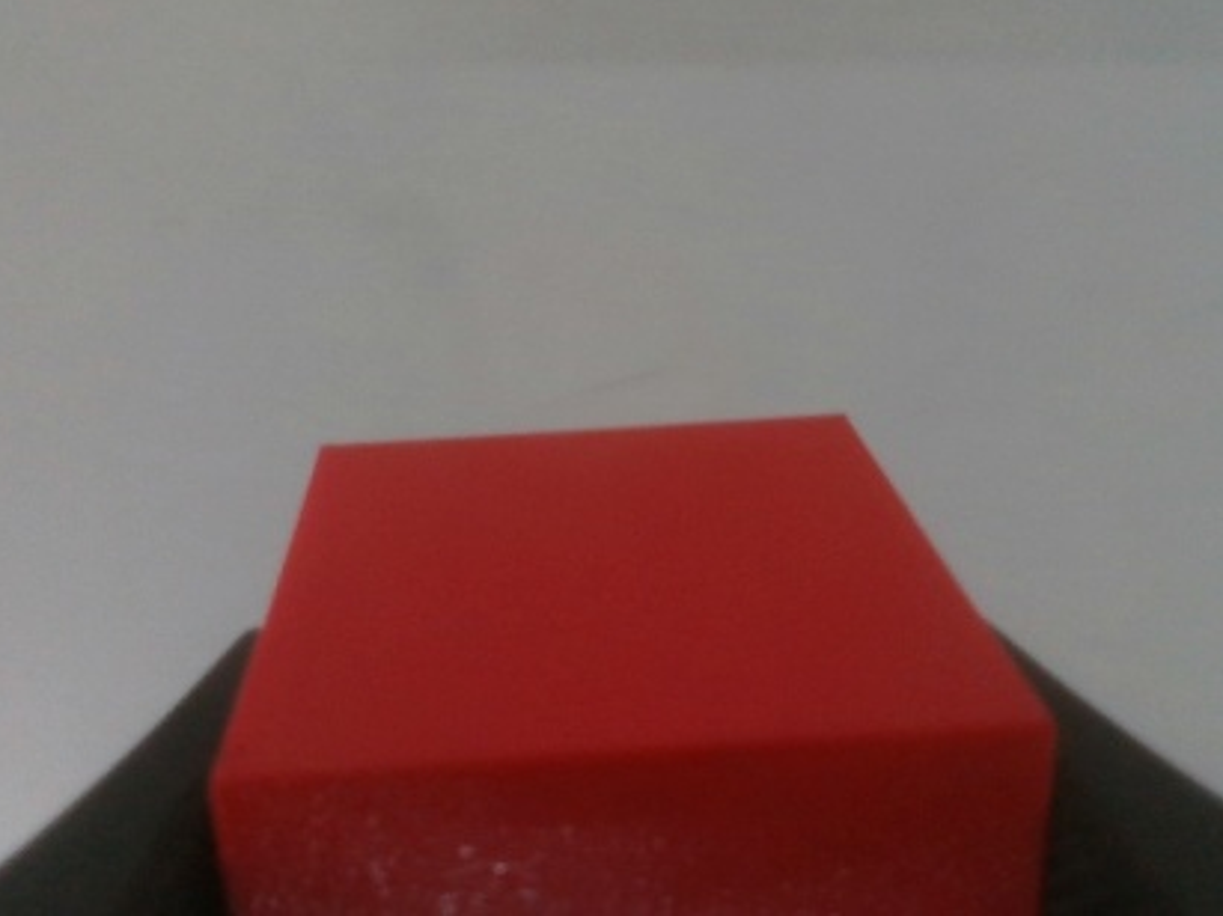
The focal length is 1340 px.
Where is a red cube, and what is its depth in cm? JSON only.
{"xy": [632, 694], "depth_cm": 8.1}
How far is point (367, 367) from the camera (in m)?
0.202
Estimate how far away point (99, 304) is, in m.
0.197
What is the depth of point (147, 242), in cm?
19.4
